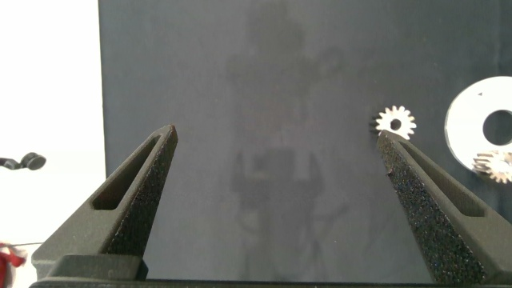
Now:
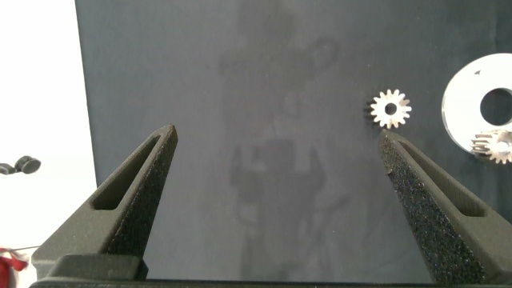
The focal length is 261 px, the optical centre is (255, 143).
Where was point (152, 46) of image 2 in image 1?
[168, 53]
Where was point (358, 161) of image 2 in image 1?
[361, 173]
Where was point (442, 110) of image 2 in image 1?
[445, 127]
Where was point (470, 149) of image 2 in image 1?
[472, 167]
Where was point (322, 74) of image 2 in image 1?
[330, 88]
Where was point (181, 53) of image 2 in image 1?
[196, 61]
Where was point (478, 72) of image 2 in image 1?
[480, 93]
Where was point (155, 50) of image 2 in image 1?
[171, 57]
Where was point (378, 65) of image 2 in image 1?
[385, 82]
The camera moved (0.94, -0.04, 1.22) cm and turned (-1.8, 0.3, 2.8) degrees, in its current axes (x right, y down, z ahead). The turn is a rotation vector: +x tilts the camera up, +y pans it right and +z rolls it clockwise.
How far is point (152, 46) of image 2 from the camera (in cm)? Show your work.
Match in image 1: (168, 53)
Lens distortion: small
Corrected for the turn = (168, 53) rotated by (1.8, -0.3, -2.8) degrees = (161, 48)
Parallax in x = 161 − 152 = 9 px, too small to triangulate
Estimated depth ≈ 38.5 cm
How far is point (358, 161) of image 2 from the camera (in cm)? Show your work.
Match in image 1: (361, 173)
Lens distortion: small
Corrected for the turn = (361, 173) rotated by (1.8, -0.3, -2.8) degrees = (360, 160)
Parallax in x = 360 − 358 = 2 px, too small to triangulate
Estimated depth ≈ 37.1 cm
